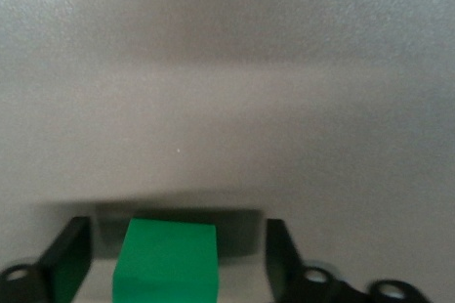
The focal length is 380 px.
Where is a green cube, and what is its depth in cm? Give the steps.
Pixel: (167, 278)
Edge pixels: (112, 276), (219, 280)
Apparent span = sqrt((219 - 112)^2 + (280 - 276)^2) = 107 px
Physical span: about 3.5 cm
Distance from the camera = focal length * physical span / apparent span = 380 * 3.5 / 107 = 12.4 cm
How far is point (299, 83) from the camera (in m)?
0.134
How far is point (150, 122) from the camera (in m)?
0.135
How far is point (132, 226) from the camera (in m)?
0.144
